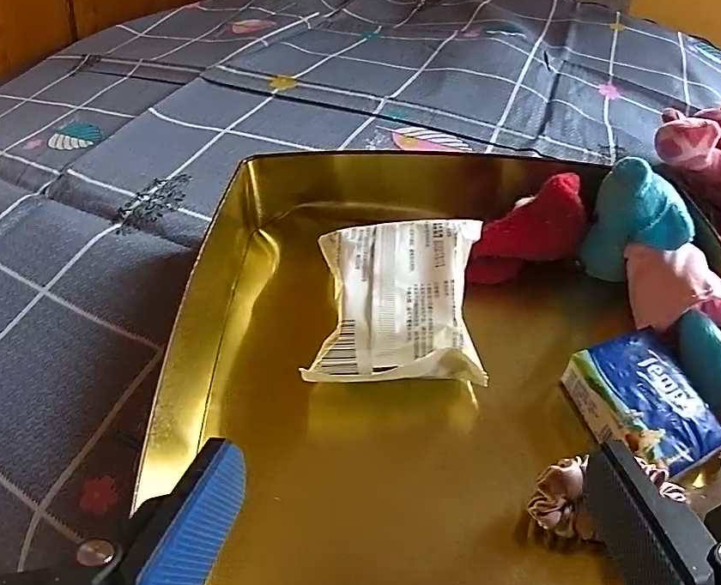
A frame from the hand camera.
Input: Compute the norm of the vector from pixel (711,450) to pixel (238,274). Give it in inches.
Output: About 10.1 inches, straight-line.
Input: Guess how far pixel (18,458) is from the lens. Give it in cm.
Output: I'd estimate 20.5 centimeters.
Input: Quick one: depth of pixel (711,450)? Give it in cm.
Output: I'd estimate 18.0 centimeters.
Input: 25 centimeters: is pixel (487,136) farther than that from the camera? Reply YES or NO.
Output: YES.
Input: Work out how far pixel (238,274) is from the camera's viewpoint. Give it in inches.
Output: I'd estimate 11.5 inches.
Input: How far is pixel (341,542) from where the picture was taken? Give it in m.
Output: Roughly 0.190 meters from the viewpoint.
